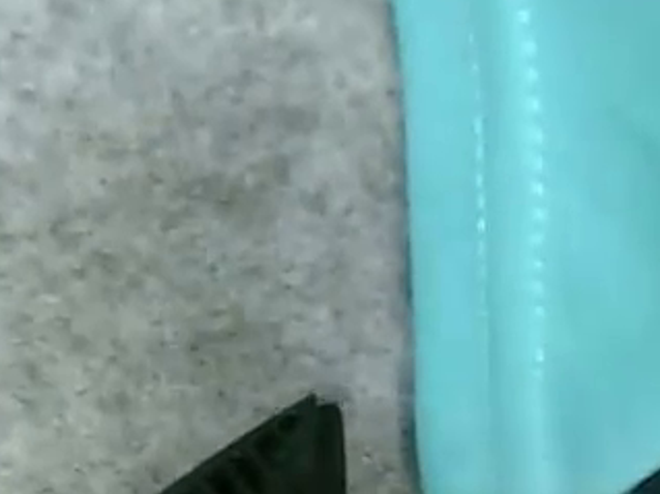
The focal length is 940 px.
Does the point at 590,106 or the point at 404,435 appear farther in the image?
the point at 404,435

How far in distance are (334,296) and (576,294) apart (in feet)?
0.091

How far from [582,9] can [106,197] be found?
0.055 m

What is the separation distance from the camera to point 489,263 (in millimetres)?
104

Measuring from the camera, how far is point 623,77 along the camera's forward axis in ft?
0.302

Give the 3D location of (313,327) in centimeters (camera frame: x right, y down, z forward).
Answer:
(-0.2, 1.0, 11.3)

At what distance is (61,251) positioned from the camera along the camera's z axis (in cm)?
11.3

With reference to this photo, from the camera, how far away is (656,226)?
0.316 ft

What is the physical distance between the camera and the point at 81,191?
108 mm

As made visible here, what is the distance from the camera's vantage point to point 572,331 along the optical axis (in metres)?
0.105

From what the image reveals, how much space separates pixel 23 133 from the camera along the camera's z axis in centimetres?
10.5

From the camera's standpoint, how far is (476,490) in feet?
0.385

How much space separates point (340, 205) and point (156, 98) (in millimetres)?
22

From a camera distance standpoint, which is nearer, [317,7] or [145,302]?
[317,7]

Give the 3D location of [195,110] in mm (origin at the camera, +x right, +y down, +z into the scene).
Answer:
(-14, -14, 101)

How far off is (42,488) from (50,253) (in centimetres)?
4.1

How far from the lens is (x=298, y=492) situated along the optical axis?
115mm

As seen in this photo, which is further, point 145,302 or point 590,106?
point 145,302

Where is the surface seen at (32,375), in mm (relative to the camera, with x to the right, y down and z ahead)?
(-39, 17, 123)

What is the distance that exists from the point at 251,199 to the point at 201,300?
0.016 m

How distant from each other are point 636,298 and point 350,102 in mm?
37
